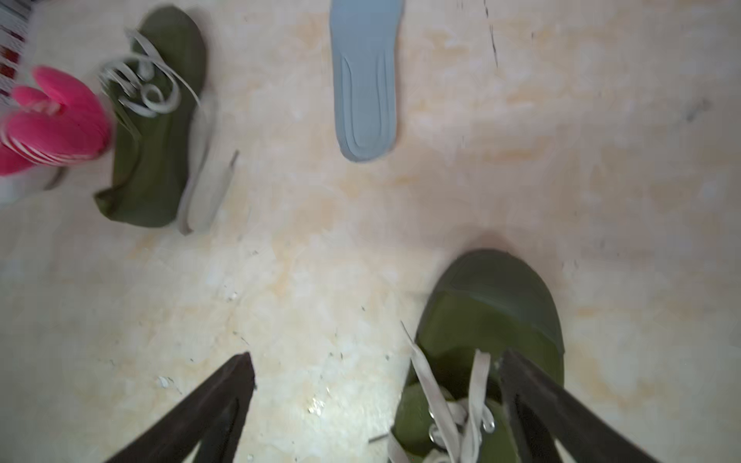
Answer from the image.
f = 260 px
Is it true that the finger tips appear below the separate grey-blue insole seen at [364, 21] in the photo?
Yes.
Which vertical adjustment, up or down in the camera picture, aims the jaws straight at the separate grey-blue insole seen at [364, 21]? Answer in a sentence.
In the wrist camera frame, the gripper points at the separate grey-blue insole by going up.
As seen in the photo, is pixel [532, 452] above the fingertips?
No.
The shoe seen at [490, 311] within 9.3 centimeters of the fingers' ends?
No.
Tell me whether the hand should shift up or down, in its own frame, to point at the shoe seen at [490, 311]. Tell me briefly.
Move down.
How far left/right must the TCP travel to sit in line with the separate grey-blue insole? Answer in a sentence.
The TCP must translate sideways to align with the separate grey-blue insole, by 1.3 centimeters to the left.
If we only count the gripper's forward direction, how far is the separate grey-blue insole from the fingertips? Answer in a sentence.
Depth-wise, along the approach, the separate grey-blue insole lies in front of the fingers by 29.8 centimeters.
